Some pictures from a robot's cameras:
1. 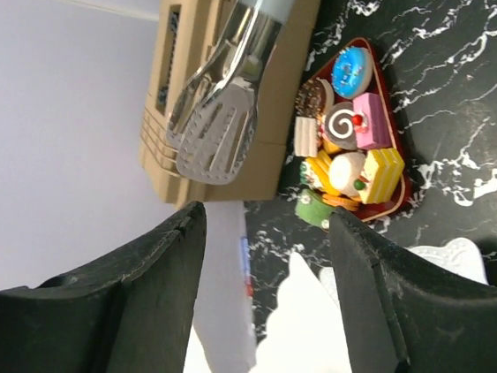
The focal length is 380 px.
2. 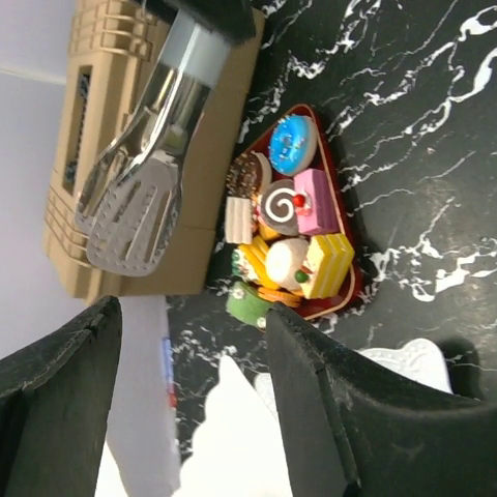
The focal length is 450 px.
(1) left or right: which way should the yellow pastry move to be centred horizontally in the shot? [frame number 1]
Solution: left
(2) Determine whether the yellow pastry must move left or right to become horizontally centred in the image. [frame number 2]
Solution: left
